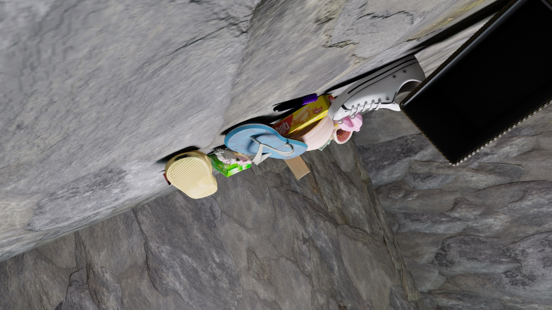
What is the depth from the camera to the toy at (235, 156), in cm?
113.8
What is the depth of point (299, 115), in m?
0.989
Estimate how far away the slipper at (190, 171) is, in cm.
97.5
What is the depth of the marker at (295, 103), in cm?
82.3
